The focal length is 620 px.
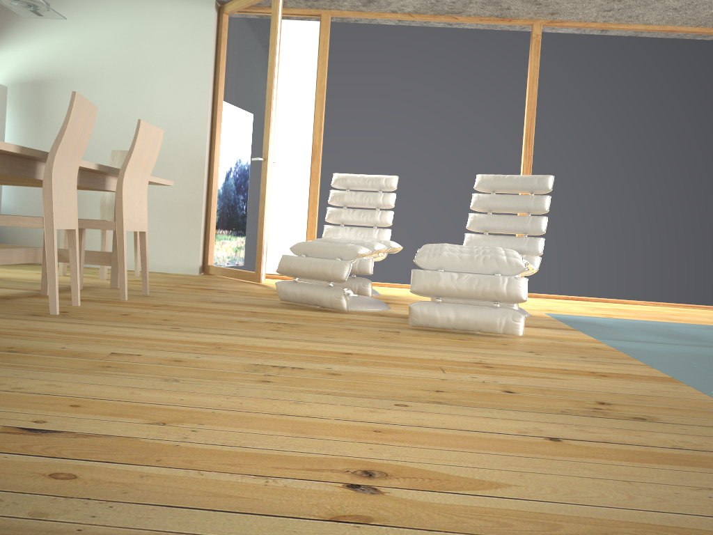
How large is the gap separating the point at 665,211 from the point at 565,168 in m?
0.95

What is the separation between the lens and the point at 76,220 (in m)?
3.11

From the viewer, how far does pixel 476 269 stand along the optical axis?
10.2 ft

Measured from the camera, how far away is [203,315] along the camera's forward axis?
3.10m

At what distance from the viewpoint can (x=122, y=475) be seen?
110 centimetres

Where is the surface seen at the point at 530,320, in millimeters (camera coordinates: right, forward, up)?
(1073, 3812, -439)

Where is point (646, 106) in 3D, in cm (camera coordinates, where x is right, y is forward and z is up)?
(255, 542, 125)

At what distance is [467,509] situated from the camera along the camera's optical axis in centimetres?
105

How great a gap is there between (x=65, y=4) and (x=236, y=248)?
272 centimetres

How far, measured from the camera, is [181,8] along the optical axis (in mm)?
5487

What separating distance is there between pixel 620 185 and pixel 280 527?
5.22 m

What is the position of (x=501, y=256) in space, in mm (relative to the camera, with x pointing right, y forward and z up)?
(737, 3131, -39)

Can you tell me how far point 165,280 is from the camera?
4.82 metres

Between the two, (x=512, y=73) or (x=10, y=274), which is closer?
(x=10, y=274)

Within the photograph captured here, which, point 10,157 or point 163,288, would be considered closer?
point 10,157

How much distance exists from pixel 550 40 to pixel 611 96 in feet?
2.41

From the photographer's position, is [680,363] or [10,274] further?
[10,274]

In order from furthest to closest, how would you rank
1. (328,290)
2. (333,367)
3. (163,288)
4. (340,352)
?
(163,288)
(328,290)
(340,352)
(333,367)

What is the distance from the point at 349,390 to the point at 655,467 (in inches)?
32.2

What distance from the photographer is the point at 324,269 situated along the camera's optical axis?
3554 millimetres

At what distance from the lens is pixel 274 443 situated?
1.31 metres

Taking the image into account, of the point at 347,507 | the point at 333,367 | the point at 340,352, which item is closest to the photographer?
the point at 347,507

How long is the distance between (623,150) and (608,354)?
327 cm
